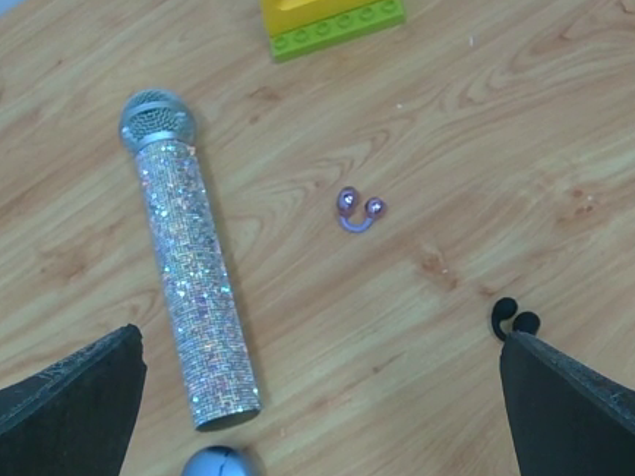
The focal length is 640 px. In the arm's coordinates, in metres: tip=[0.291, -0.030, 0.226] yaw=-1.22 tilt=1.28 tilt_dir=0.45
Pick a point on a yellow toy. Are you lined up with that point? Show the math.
Yellow toy: at (340, 8)
Going straight down, the gripper lands at: (448, 444)
Offset right in the image: about -0.054 m
Offset up in the image: about 0.290 m
Image right, in the arm's axes = (cos(yaw), sin(yaw)) = (cos(-1.22), sin(-1.22)) = (0.344, -0.939)
Image up, in the arm's axes = (-sin(yaw), cos(yaw)) = (0.939, 0.344)
Move = offset right * image right + offset up * image up = -0.054 * (0.344, -0.939) + 0.290 * (0.939, 0.344) = (0.254, 0.150) m
Target = tip + move = (0.291, -0.030) + (0.254, 0.150) = (0.545, 0.120) m
Distance to move = sqrt(0.254^2 + 0.150^2) = 0.295 m
Lined up (within 0.02 m)? 0.295 >= 0.02, so no
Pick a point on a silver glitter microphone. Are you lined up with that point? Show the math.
Silver glitter microphone: at (158, 122)
Going straight down, the gripper lands at: (448, 444)
Offset right in the image: about -0.168 m
Offset up in the image: about 0.201 m
Image right, in the arm's axes = (cos(yaw), sin(yaw)) = (cos(-1.22), sin(-1.22)) = (0.344, -0.939)
Image up, in the arm's axes = (-sin(yaw), cos(yaw)) = (0.939, 0.344)
Move = offset right * image right + offset up * image up = -0.168 * (0.344, -0.939) + 0.201 * (0.939, 0.344) = (0.131, 0.227) m
Target = tip + move = (0.291, -0.030) + (0.131, 0.227) = (0.422, 0.197) m
Distance to move = sqrt(0.131^2 + 0.227^2) = 0.262 m
Lined up (within 0.02 m)? 0.262 >= 0.02, so no
